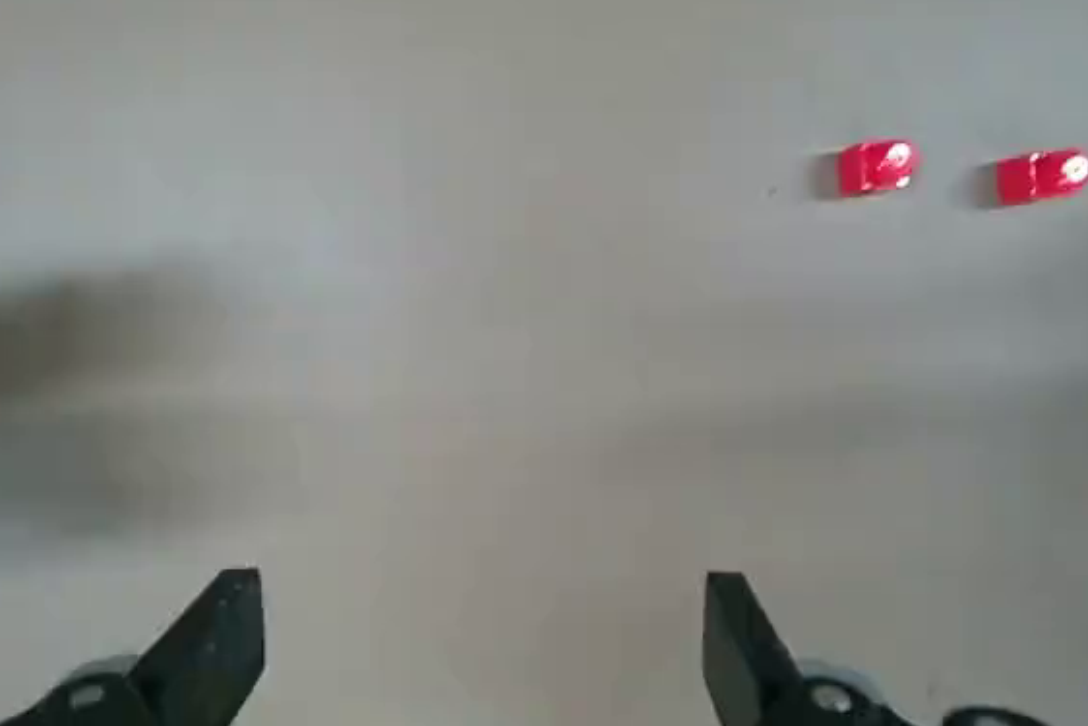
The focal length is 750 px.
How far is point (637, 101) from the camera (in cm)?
53.4
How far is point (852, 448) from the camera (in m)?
0.554
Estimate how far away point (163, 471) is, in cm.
56.2
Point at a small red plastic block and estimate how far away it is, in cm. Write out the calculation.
Pixel: (870, 165)
Edges: (875, 143), (882, 191)
Span in pixels = sqrt((882 - 875)^2 + (191 - 143)^2) = 49 px
True span ≈ 3.3 cm
Depth = focal length * true span / span in pixels = 750 * 3.3 / 49 = 50.5 cm
